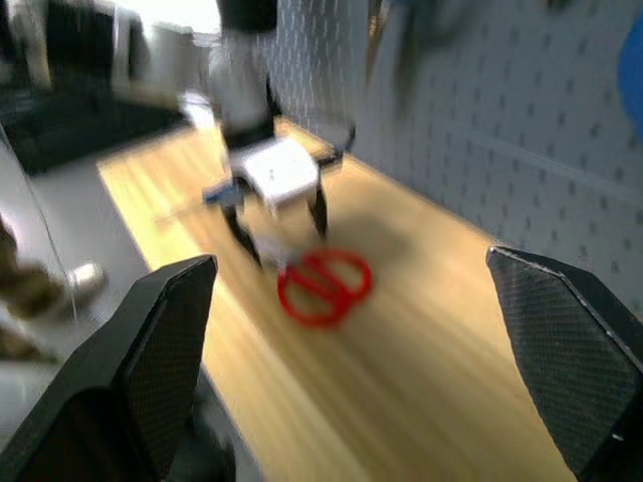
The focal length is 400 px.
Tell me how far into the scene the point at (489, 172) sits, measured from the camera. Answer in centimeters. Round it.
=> Approximately 36cm.
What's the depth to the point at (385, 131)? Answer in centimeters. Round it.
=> Approximately 46cm.
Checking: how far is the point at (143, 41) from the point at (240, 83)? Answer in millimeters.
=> Approximately 75mm.
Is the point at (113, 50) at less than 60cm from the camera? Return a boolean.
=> True
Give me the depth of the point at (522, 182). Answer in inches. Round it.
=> Approximately 13in.
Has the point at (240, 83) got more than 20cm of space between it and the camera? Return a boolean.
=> True
